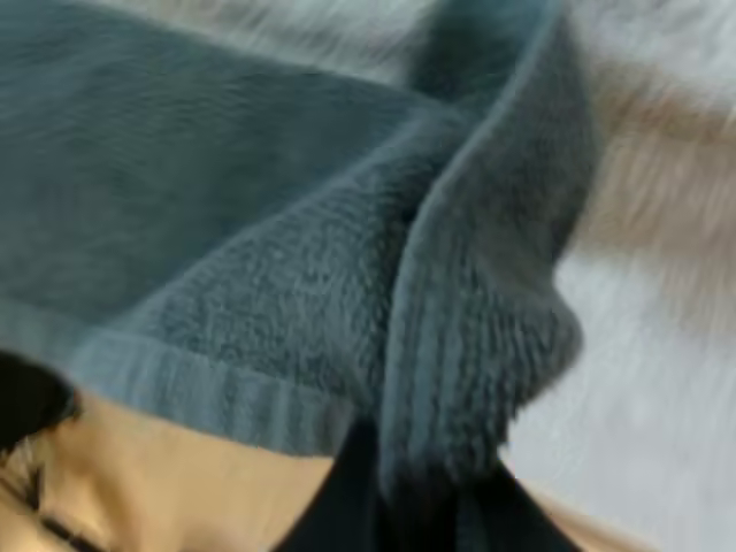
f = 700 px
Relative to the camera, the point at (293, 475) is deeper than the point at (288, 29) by 4 in.
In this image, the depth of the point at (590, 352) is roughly 9 in.
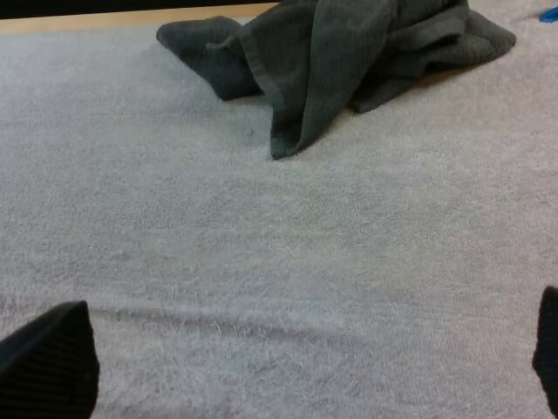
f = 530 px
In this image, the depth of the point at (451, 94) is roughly 20 in.
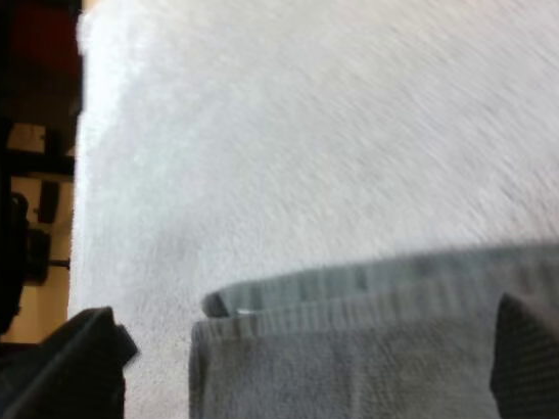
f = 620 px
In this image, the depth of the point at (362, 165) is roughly 10 in.
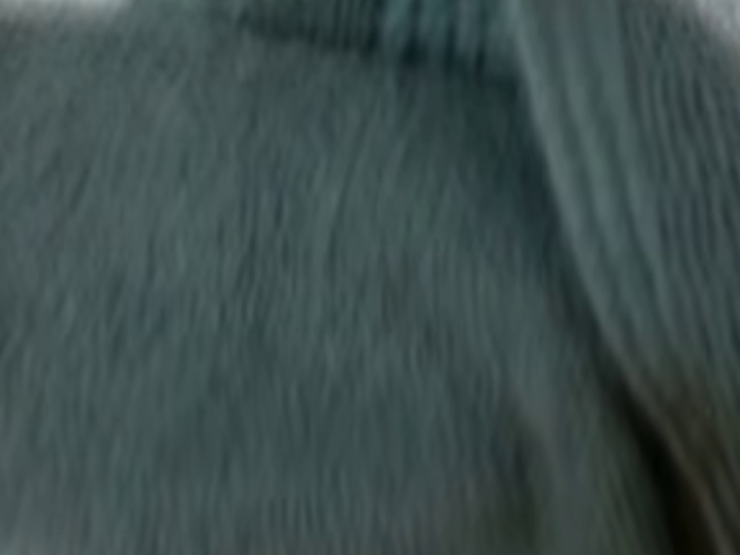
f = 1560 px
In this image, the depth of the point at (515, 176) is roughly 6 in.
